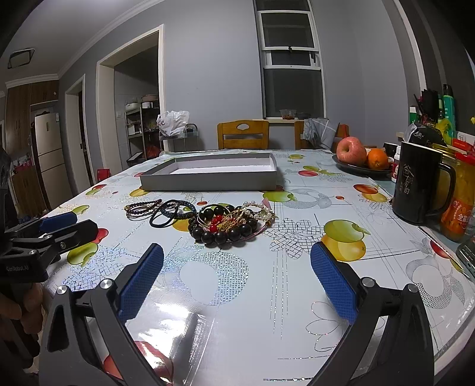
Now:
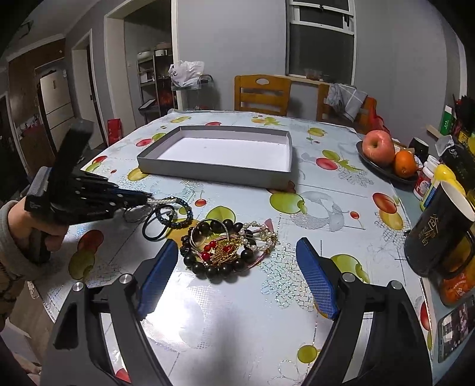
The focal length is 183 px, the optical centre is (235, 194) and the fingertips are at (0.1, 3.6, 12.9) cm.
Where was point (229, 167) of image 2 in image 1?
[224, 173]
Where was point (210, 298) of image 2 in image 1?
[221, 261]
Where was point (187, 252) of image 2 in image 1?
[195, 227]
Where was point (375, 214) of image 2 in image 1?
[359, 195]
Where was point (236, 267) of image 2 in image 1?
[243, 231]
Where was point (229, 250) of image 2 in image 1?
[235, 219]
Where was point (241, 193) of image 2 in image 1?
[236, 194]
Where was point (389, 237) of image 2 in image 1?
[375, 206]
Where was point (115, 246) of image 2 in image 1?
[120, 236]
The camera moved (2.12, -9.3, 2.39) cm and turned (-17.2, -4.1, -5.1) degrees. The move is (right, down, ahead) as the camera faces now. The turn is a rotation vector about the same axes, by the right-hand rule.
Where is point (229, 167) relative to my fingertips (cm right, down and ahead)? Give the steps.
In image 1: (224, 173)
Lens distortion: small
With the camera's turn undone = (224, 173) rotated by (17.2, 4.1, 5.1) degrees = (241, 113)
Shift in y = 113 - 167 = -54 px
Pixels from centre = 113 - 194 = -81 px
Depth = (focal length * move down - pixels from centre * move ahead) / shift = (183 * (-9.3) - (-81) * 2.39) / (-54) = (-1701.9 - (-193.59)) / (-54) = -1508.31 / (-54) = 27.9 cm
Right of the camera = (x - centre x) * depth / focal length = (229 - 235) * 27.9 / 183 = -0.9 cm
Down from the camera = (y - centre y) * depth / focal length = (167 - 194) * 27.9 / 183 = -4.1 cm
Offset = (right, down, depth) - fingertips = (-0.9, -4.1, 27.9) - (0.1, 3.6, 12.9) = (-1.0, -7.7, 15.0) cm
Between the fingers? no
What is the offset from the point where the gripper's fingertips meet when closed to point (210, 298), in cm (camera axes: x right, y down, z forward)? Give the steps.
In image 1: (221, 261)
Lens distortion: too large to triangulate
Depth ~ 15.9 cm
Right of the camera ~ -2.5 cm
Down from the camera ~ 10.3 cm
Offset = (right, down, depth) - fingertips = (-2.5, 10.3, 15.9) - (0.1, 3.6, 12.9) = (-2.6, 6.7, 3.0) cm
Between the fingers? no
